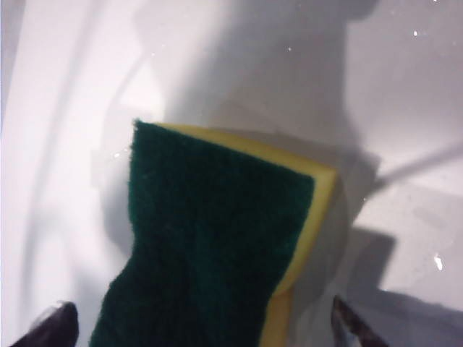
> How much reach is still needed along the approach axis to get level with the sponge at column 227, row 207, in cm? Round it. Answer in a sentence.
The gripper's remaining advance to be level with the sponge at column 227, row 207 is 2 centimetres.
